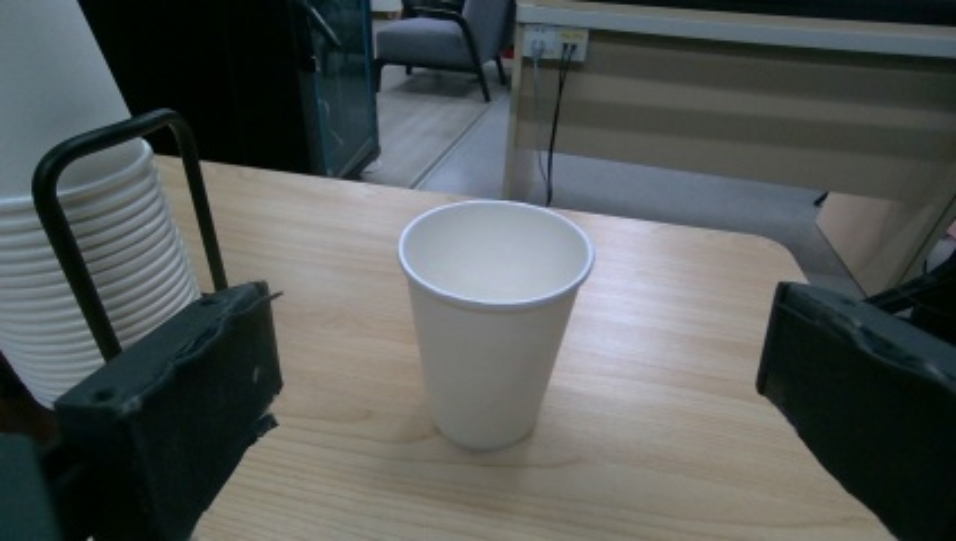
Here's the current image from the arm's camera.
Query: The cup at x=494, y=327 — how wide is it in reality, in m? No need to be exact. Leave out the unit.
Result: 0.06
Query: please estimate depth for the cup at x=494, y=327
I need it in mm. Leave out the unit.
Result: 165
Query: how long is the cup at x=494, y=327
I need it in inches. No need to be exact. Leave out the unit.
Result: 4
